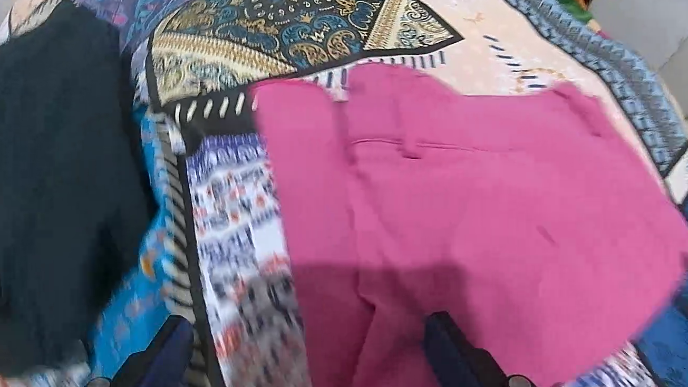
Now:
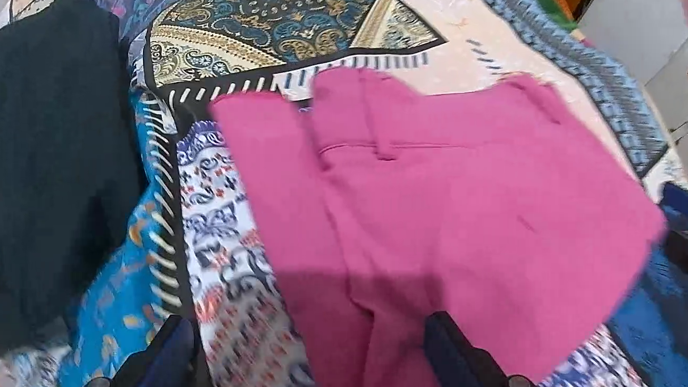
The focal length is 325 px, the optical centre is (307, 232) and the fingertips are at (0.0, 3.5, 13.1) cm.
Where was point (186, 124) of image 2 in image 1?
[195, 142]
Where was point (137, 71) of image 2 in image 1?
[140, 85]
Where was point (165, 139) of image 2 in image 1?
[173, 159]
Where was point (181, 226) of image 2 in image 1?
[195, 251]
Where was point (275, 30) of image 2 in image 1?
[284, 34]
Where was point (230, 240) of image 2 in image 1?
[247, 270]
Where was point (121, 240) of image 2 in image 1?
[133, 265]
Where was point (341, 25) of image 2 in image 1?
[352, 26]
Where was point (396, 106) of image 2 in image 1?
[431, 105]
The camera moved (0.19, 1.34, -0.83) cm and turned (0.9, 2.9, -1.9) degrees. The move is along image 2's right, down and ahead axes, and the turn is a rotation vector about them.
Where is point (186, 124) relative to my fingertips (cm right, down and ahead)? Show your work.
Same point in image 1: (195, 142)
Lens distortion: too large to triangulate
Estimated depth ≈ 17.7 cm
Right of the camera ≈ -7.2 cm
Down from the camera ≈ -6.4 cm
Offset = (right, down, depth) − fingertips = (-7.2, -6.4, 17.7) − (0.0, 3.5, 13.1) = (-7.2, -9.9, 4.6) cm
Would closing now pinch that exact spot? no
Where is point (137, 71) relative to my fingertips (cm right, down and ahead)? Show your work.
Same point in image 1: (140, 85)
Lens distortion: too large to triangulate
Estimated depth ≈ 18.7 cm
Right of the camera ≈ -12.1 cm
Down from the camera ≈ -11.4 cm
Offset = (right, down, depth) − fingertips = (-12.1, -11.4, 18.7) − (0.0, 3.5, 13.1) = (-12.1, -14.9, 5.6) cm
Would closing now pinch that exact spot? no
